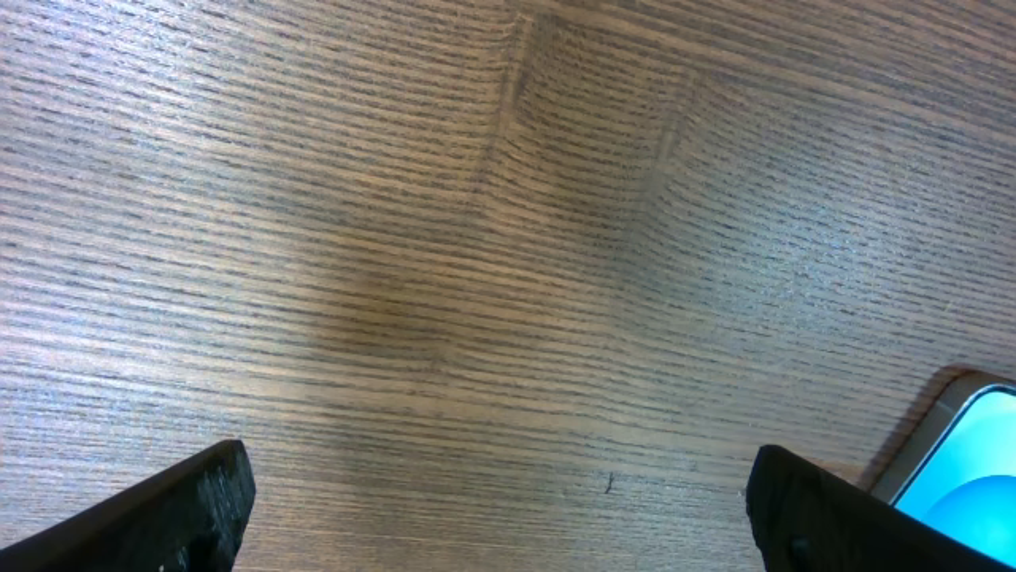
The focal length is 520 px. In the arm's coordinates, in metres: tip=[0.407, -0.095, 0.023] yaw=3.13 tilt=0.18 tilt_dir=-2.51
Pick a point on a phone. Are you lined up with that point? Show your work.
Phone: at (950, 475)
Spot straight below the gripper: (484, 374)
Error right in the image ≈ 0.140 m
Error up in the image ≈ -0.041 m
Image right, in the arm's axes = (cos(yaw), sin(yaw)) = (cos(3.13), sin(3.13)) = (-1.000, 0.012)
Image up, in the arm's axes = (-sin(yaw), cos(yaw)) = (-0.012, -1.000)
Move = error right · image right + error up · image up = 0.140 · (-1.000, 0.012) + (-0.041) · (-0.012, -1.000) = (-0.140, 0.043) m
Target = tip + move = (0.407, -0.095) + (-0.140, 0.043) = (0.267, -0.052) m
Length of the move = √((-0.140)² + 0.043²) = 0.146 m
Lined up (within 0.02 m)? 0.146 ≥ 0.02, so no
